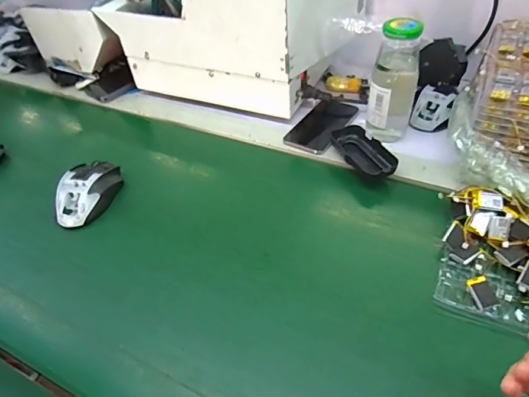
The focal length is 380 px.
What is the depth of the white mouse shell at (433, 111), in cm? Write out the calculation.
Opposite edges: (441, 85), (425, 132)
Physical size ≈ 7.7 cm
Size in pixels = sqrt((441 - 425)^2 + (132 - 85)^2) = 50 px
Distance from the camera = focal length * physical size / size in pixels = 380 * 7.7 / 50 = 58.5 cm
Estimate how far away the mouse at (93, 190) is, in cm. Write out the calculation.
Opposite edges: (56, 187), (122, 187)
Physical size ≈ 9.2 cm
Size in pixels = 122 - 56 = 66 px
Distance from the camera = focal length * physical size / size in pixels = 380 * 9.2 / 66 = 53.0 cm
